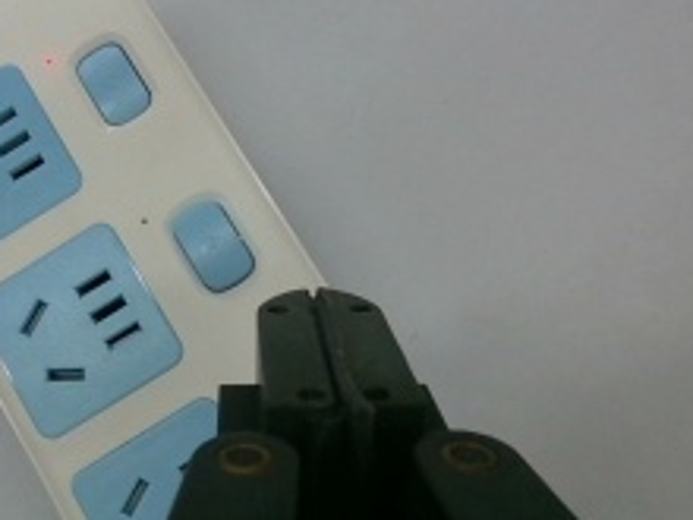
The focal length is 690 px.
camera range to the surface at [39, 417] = 13 centimetres.
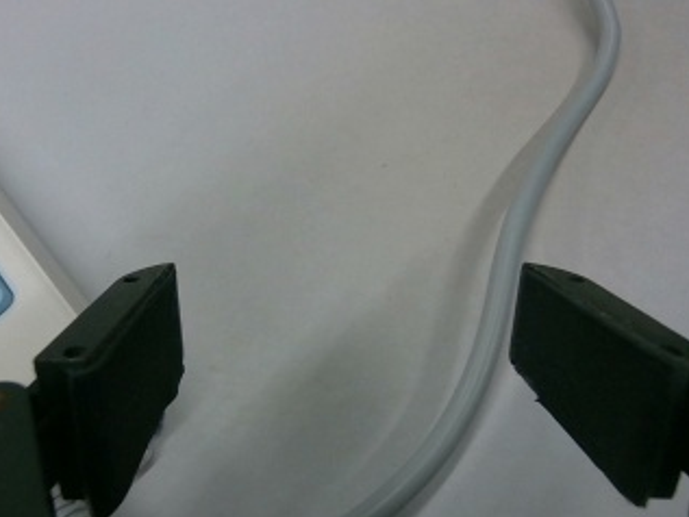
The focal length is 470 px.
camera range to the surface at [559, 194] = 17 centimetres.
